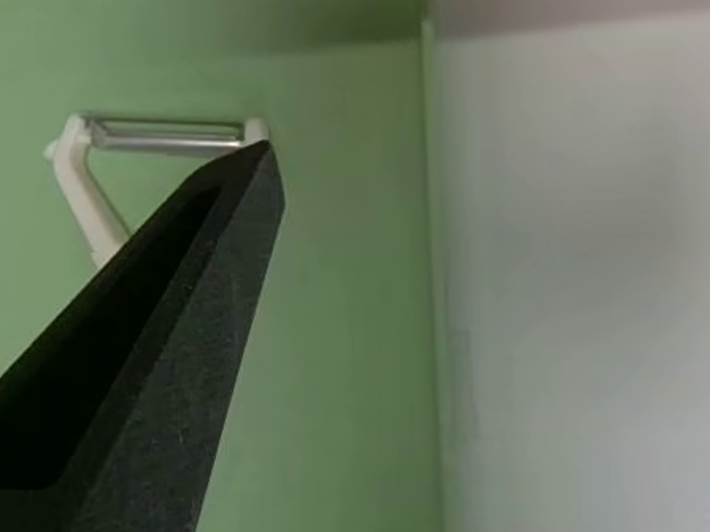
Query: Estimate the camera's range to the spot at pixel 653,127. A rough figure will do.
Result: Approximately 11 inches
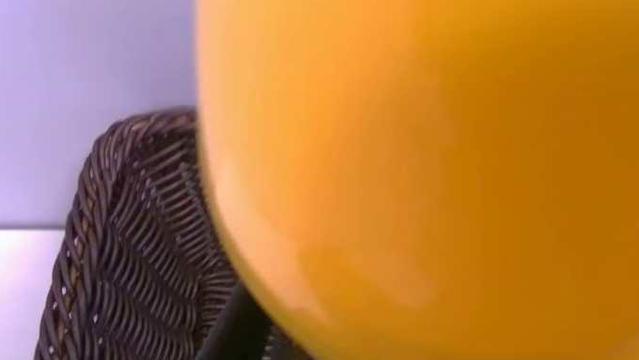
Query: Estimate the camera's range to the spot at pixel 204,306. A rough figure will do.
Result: Approximately 14 inches
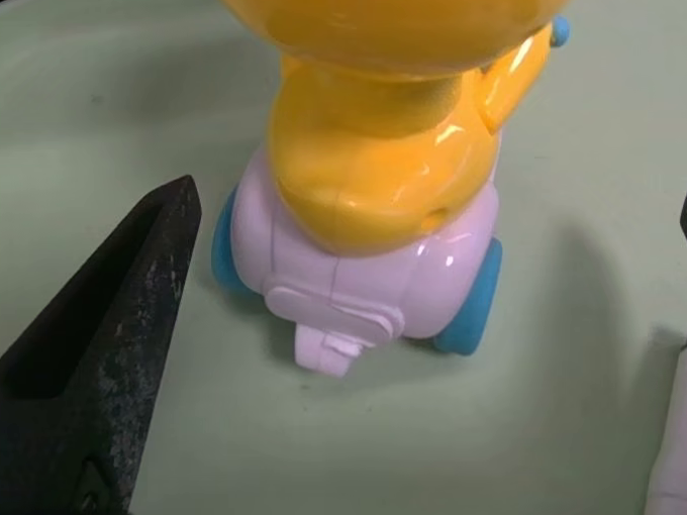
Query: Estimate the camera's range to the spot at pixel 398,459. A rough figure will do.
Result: Approximately 5 inches
